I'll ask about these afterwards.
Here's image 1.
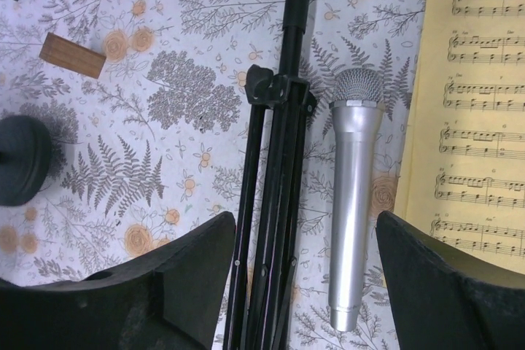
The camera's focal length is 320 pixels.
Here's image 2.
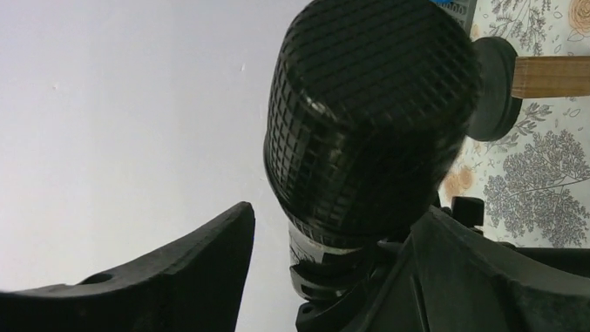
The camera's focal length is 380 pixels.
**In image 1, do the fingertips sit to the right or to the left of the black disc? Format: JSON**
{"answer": "right"}

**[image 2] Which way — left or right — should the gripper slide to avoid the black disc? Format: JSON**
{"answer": "left"}

